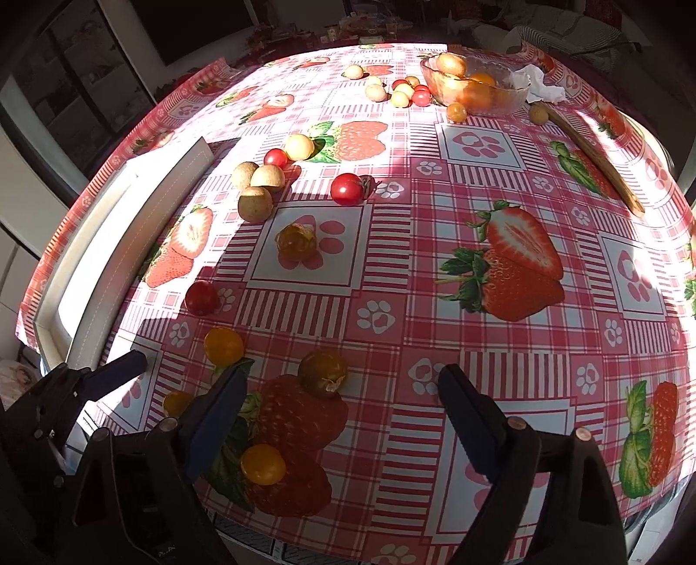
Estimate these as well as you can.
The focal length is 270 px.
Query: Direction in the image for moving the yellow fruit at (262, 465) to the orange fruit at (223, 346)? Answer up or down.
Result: up
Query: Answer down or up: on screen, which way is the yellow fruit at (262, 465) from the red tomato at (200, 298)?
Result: down
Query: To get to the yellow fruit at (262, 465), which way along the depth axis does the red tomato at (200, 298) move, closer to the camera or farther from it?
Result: closer
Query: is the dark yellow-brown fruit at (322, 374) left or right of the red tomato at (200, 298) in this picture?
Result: right
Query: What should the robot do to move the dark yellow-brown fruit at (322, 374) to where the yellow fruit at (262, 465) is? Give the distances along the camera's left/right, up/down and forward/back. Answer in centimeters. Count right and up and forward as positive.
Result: -2.7, -4.2, -1.2
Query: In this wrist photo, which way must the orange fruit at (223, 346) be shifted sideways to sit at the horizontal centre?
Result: right
